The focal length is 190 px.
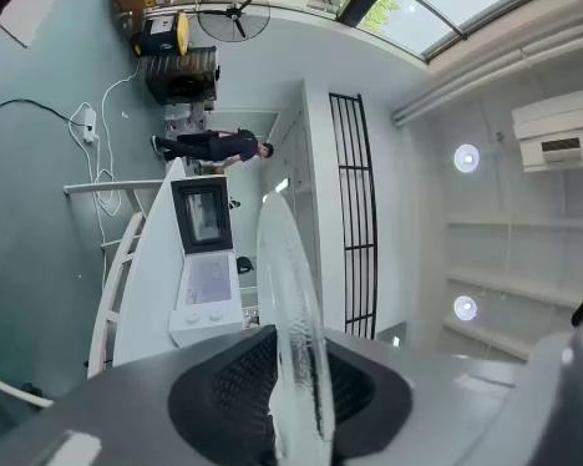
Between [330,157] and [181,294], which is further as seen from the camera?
[330,157]

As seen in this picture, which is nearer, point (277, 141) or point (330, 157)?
point (330, 157)

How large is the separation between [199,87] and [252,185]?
3.992 metres

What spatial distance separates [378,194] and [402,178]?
86.4cm

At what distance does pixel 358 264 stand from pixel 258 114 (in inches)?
162.58

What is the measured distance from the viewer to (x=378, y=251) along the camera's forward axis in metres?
3.573

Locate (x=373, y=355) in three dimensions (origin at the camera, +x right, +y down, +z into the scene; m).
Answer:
(0.035, 0.052, 0.067)

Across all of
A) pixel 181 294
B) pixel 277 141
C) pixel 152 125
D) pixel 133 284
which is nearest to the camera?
pixel 133 284

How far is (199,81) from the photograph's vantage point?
77.05 inches

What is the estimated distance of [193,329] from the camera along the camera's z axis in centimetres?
50.6

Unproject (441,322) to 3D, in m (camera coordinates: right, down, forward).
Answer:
(3.759, 2.204, 3.689)

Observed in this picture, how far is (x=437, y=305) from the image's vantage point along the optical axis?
3.773 meters

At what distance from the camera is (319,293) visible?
10.590 feet

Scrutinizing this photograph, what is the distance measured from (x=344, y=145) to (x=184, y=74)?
287.3cm

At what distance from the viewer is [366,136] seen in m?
3.477

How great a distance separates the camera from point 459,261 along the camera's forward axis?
3.354 metres

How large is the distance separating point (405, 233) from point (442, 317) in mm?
2434

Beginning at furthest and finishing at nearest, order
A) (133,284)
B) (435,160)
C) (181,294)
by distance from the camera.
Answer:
(435,160) > (181,294) > (133,284)

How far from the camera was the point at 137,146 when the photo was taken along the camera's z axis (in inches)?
68.58

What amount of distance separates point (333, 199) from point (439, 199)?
9.143 feet

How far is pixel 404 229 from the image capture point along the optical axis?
12.286 ft

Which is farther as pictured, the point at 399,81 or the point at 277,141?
the point at 277,141

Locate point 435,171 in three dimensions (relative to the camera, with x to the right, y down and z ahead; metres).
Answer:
(3.358, -1.455, 3.670)
